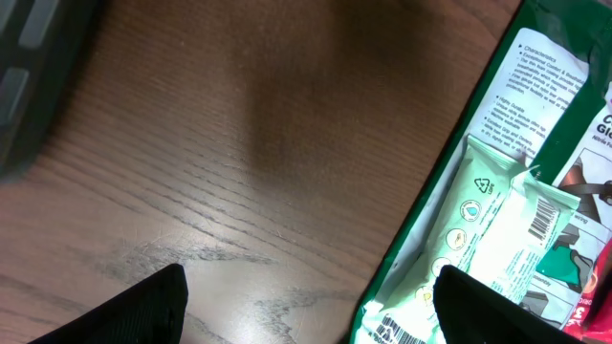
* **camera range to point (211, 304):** 204 millimeters
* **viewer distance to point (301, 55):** 191 millimeters
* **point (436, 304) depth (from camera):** 95 millimeters
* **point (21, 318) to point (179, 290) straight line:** 179 millimeters
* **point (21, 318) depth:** 192 millimeters
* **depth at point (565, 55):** 193 millimeters
